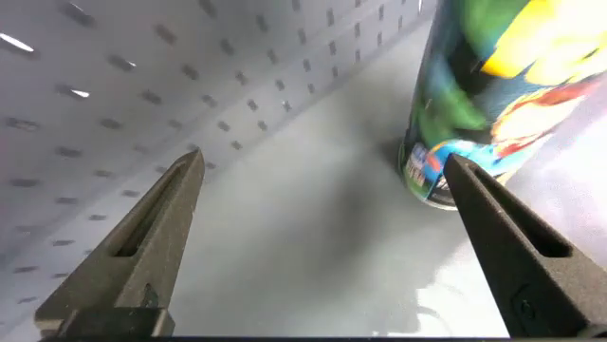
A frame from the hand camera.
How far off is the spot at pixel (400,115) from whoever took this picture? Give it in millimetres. It's 240 millimetres away.
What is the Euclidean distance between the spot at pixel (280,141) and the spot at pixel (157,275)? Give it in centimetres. 17.7 centimetres
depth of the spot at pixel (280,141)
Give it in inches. 10.0 inches.
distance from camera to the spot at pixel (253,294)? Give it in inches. Its depth is about 7.9 inches.
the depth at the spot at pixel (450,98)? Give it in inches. Looks like 4.8 inches.
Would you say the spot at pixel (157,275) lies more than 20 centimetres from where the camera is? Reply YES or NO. NO
